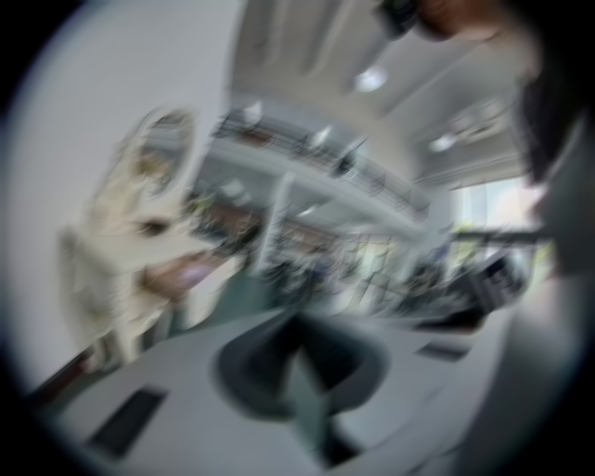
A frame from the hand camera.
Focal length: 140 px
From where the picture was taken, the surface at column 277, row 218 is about 300 cm away.
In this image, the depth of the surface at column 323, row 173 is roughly 314 cm.
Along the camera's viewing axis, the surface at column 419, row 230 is 407 cm out.
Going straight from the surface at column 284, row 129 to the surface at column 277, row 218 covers 239 cm.
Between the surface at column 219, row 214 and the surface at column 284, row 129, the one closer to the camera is the surface at column 284, row 129.
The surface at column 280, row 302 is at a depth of 188 cm.
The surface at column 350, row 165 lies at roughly 358 cm from the camera.
